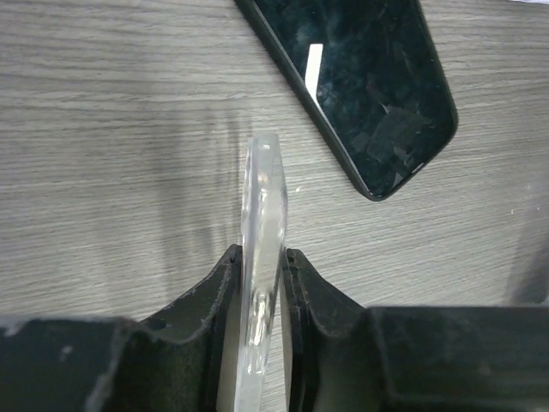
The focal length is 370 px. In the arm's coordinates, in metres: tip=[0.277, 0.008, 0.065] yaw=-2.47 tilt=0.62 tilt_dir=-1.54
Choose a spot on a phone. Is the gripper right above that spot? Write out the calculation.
Phone: pixel (350, 47)
Going straight down, the gripper lands at: (226, 204)
Gap right in the picture ≈ 0.062 m
Gap up in the picture ≈ 0.077 m
Picture right, in the arm's axes = (cos(yaw), sin(yaw)) = (cos(-2.47), sin(-2.47)) = (-0.783, -0.622)
Picture up, in the arm's axes = (-sin(yaw), cos(yaw)) = (0.622, -0.783)
Move = gap right · picture right + gap up · picture up = 0.062 · (-0.783, -0.622) + 0.077 · (0.622, -0.783) = (-0.001, -0.099) m
Target = tip + move = (0.277, 0.008) + (-0.001, -0.099) = (0.276, -0.091) m
Distance to move = √((-0.001)² + (-0.099)²) = 0.099 m
Lined up (within 0.02 m)? 0.099 ≥ 0.02, so no
